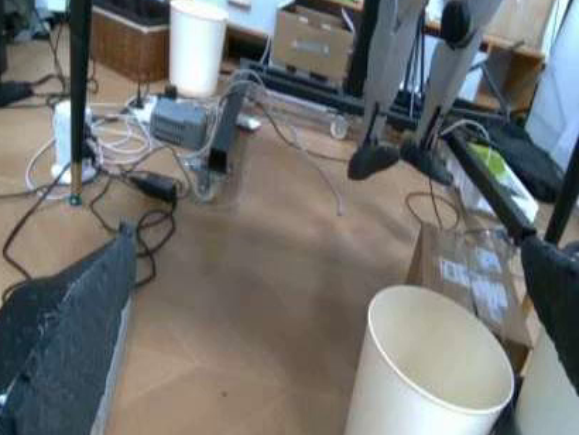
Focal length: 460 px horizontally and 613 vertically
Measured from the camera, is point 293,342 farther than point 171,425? Yes.
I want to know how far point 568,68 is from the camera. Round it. About 7 ft.
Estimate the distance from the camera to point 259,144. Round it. About 6 ft.
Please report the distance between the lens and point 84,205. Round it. About 4 ft.
